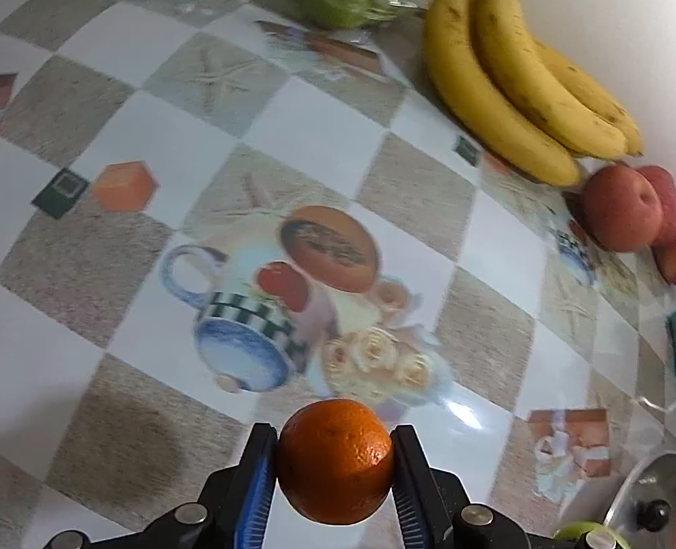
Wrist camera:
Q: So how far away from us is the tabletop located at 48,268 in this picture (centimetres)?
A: 15.0 centimeters
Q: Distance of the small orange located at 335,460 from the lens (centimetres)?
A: 9.5 centimeters
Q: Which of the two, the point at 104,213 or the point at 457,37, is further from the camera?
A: The point at 457,37
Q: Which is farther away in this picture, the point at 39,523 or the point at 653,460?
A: The point at 653,460
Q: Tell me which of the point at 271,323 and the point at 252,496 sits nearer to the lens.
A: The point at 252,496
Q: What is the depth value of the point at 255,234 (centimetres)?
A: 19.2 centimeters
